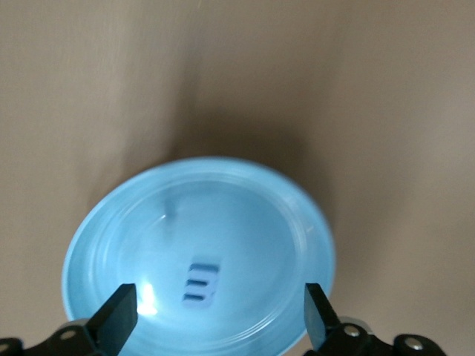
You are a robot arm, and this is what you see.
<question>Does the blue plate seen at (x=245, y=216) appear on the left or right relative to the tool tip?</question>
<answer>right</answer>
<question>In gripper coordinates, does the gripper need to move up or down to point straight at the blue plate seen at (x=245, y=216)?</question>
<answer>up</answer>
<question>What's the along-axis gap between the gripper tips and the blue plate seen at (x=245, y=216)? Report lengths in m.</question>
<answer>0.056 meters</answer>
